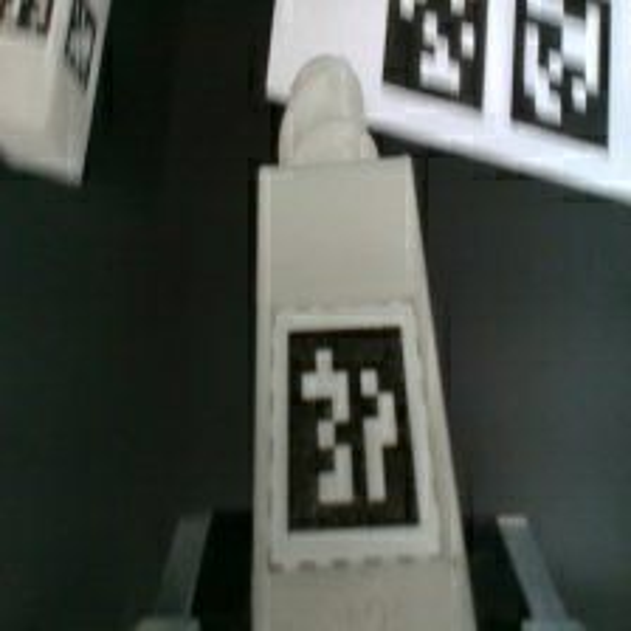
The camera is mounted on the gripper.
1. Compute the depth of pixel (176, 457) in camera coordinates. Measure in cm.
Maybe 18.6 cm.
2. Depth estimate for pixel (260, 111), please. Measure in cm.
Roughly 20.3 cm from the viewpoint.
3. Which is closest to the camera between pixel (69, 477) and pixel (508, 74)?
Closer: pixel (69, 477)
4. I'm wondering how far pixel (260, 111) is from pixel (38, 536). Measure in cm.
I get 13.6 cm.
